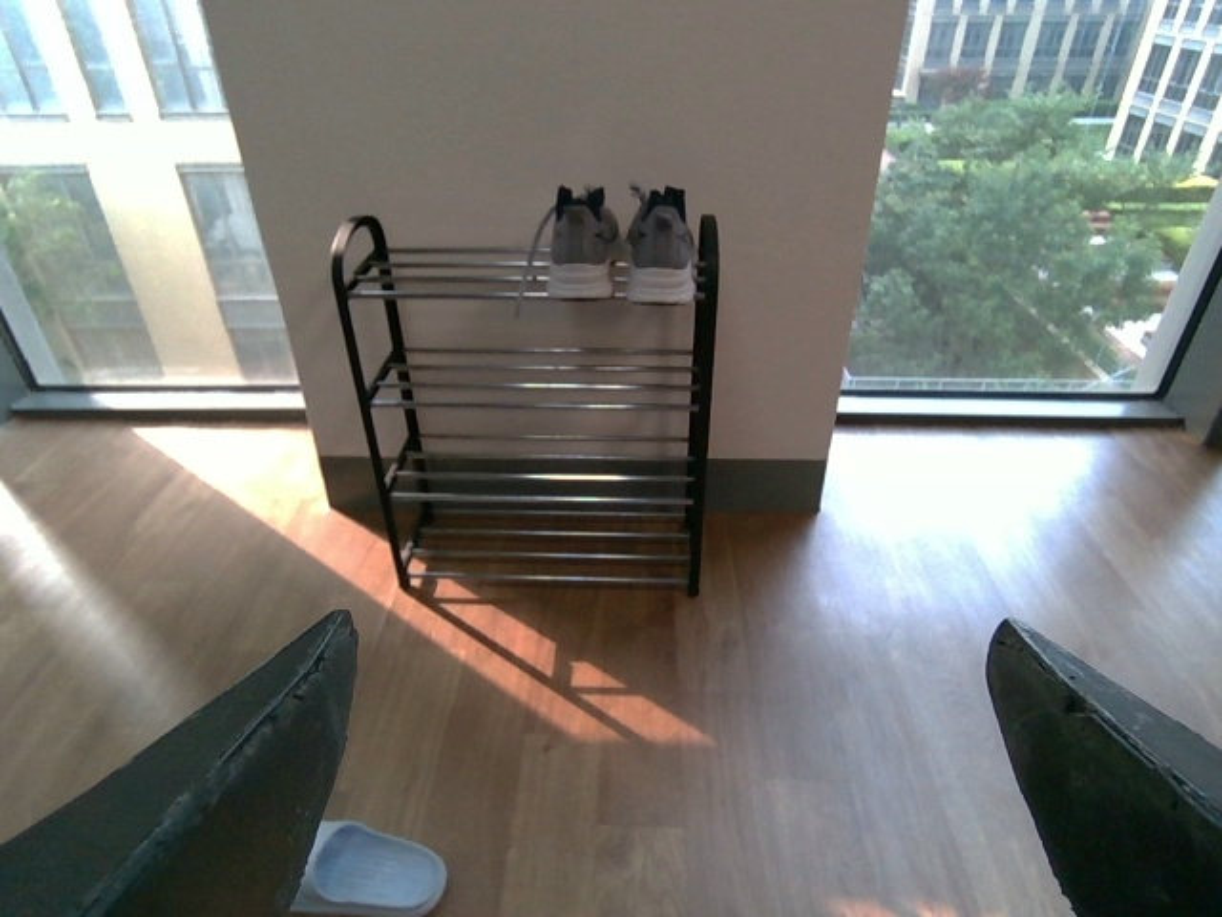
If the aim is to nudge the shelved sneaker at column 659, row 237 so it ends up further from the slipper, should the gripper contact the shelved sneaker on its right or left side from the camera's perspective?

left

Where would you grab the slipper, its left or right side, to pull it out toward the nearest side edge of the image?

left

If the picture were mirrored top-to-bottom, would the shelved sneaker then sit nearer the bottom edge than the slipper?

yes

